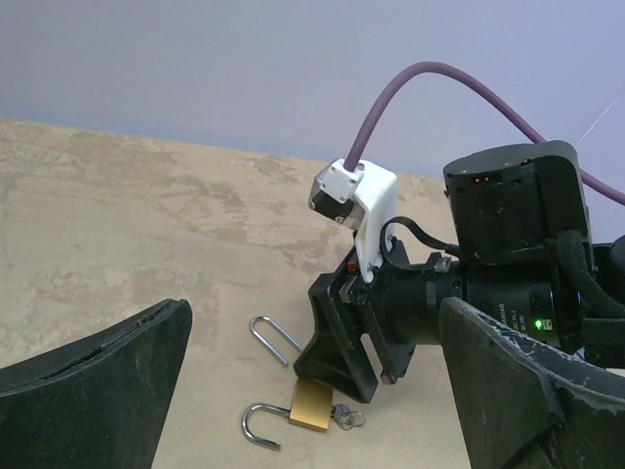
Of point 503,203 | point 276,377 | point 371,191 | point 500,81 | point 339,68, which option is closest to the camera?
point 503,203

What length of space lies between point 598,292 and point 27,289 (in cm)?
38.5

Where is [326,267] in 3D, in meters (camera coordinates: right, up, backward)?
(0.017, -0.037, -0.470)

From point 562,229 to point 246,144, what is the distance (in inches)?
17.87

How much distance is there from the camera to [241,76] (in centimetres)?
51.8

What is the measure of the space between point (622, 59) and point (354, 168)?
701mm

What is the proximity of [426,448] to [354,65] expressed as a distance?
454 mm

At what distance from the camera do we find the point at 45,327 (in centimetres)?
31.6

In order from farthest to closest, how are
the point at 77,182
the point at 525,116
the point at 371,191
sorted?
the point at 525,116 > the point at 77,182 > the point at 371,191

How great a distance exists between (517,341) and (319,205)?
184 mm

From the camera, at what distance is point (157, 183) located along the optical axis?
1.549 feet

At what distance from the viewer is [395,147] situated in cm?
67.3

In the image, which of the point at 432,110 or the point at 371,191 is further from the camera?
the point at 432,110

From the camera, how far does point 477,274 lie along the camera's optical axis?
0.817ft

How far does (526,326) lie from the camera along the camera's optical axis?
228 millimetres

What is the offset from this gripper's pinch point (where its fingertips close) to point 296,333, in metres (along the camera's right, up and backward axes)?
(-0.015, -0.065, -0.241)

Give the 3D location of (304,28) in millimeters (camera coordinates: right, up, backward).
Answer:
(-9, 243, -498)

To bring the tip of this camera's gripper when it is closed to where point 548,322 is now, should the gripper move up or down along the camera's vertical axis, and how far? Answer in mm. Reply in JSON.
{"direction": "down", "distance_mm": 22}

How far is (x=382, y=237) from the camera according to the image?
0.282m

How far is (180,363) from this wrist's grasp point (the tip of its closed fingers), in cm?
4.8

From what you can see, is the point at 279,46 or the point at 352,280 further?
the point at 279,46

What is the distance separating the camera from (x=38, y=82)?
459 mm

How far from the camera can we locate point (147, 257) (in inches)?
15.52

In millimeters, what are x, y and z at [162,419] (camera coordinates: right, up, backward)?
(-45, -56, -127)

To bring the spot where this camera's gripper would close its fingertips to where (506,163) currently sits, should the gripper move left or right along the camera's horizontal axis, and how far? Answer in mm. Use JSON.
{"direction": "right", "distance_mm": 100}

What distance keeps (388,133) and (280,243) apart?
0.946 ft

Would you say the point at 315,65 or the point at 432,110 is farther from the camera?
the point at 432,110
